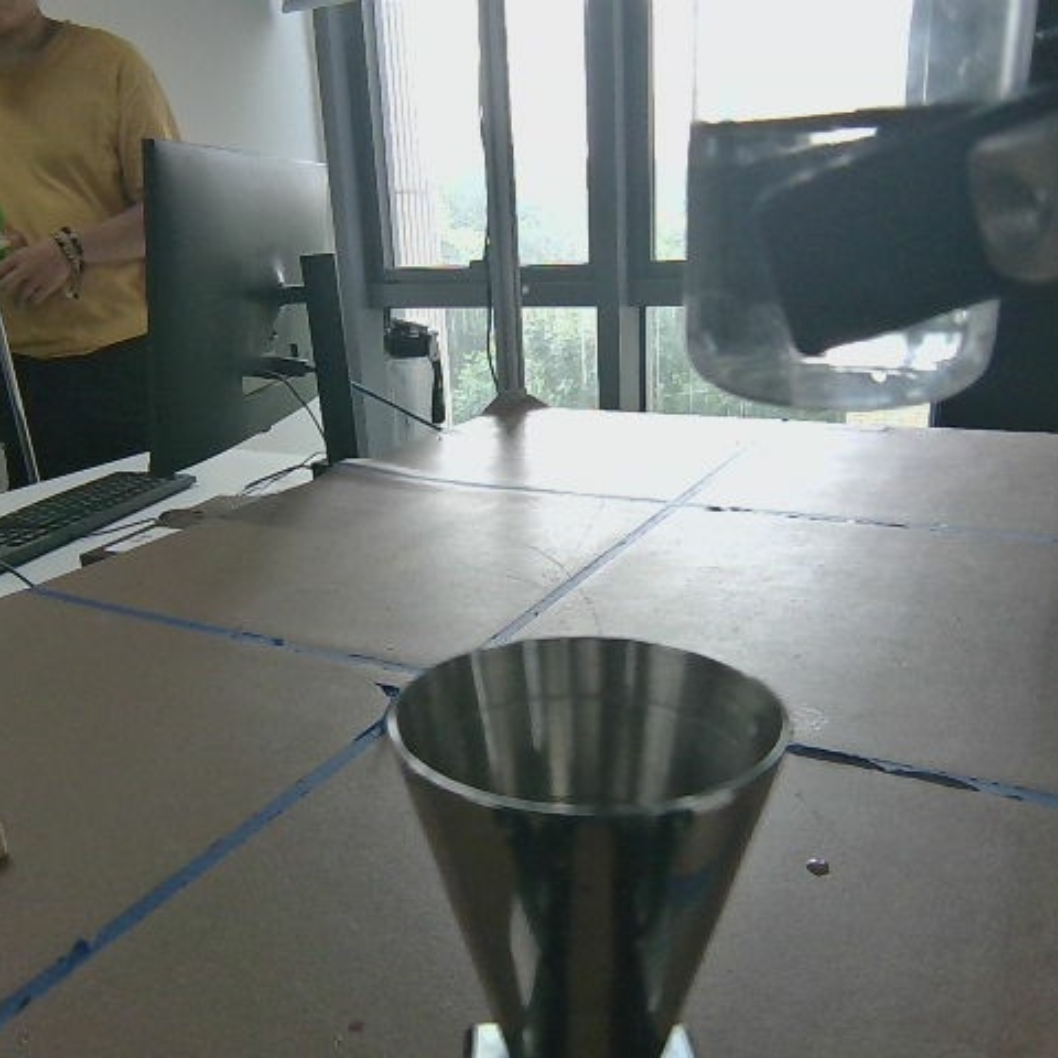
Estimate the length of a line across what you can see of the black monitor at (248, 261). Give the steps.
Physical size ≈ 31.0 cm
Edges: (246, 153), (252, 435)
Apparent size = √((252 - 246)² + (435 - 153)²) = 282 px
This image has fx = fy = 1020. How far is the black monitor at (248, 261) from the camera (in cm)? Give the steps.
Distance from the camera = focal length × physical size / apparent size = 1020 × 31.0 / 282 = 112.1 cm
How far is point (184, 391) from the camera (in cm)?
102.6
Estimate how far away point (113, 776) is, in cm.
53.4
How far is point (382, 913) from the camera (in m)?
0.419
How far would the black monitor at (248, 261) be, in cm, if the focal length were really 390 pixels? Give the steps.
Distance from the camera = focal length × physical size / apparent size = 390 × 31.0 / 282 = 42.9 cm
